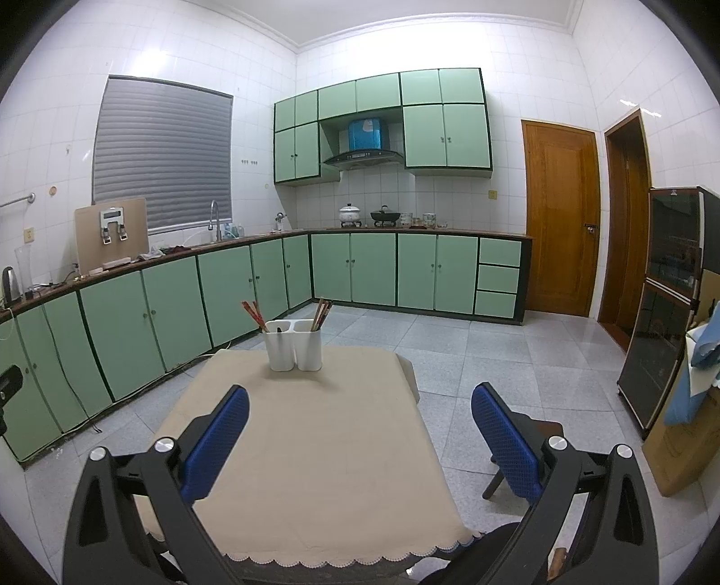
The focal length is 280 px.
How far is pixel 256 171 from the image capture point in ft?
8.595

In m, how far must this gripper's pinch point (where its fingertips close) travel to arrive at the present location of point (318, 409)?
0.486

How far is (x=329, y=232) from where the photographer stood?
8.794ft

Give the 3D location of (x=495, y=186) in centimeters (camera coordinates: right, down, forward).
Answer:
(136.9, -121.6, 236.3)

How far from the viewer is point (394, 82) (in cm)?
200.0

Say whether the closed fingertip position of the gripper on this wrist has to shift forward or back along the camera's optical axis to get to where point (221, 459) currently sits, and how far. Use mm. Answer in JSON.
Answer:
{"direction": "back", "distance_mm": 46}

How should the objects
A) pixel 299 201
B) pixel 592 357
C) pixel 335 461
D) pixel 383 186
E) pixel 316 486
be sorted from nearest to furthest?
pixel 316 486 < pixel 335 461 < pixel 592 357 < pixel 383 186 < pixel 299 201

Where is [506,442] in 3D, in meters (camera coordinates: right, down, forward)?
(0.054, 0.050, 0.083)

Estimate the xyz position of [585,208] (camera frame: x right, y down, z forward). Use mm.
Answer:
(2332, -1016, 2003)

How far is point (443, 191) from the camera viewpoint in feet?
8.527

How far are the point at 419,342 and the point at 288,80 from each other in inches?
142.59

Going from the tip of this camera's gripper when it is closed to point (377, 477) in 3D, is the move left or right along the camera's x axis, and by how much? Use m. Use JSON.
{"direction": "right", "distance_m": 0.028}

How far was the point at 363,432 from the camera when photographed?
498mm

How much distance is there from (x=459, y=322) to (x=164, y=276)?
2313 millimetres

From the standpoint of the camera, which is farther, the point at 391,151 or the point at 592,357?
the point at 391,151

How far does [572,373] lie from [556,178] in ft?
6.399

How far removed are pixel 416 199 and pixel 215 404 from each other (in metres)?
2.737

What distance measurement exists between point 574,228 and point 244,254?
3.136m

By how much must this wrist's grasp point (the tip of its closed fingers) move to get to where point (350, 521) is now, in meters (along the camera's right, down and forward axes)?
(-0.014, 0.271, 0.180)

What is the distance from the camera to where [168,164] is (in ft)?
5.397

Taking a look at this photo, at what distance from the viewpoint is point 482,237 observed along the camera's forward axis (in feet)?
6.910

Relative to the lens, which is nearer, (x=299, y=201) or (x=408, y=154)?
(x=408, y=154)

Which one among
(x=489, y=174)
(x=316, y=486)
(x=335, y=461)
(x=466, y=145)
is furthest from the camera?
(x=489, y=174)

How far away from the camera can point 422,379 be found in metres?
1.544

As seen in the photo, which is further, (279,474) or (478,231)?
(478,231)

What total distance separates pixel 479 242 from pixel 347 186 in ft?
5.482

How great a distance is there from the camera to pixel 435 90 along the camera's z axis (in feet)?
6.199
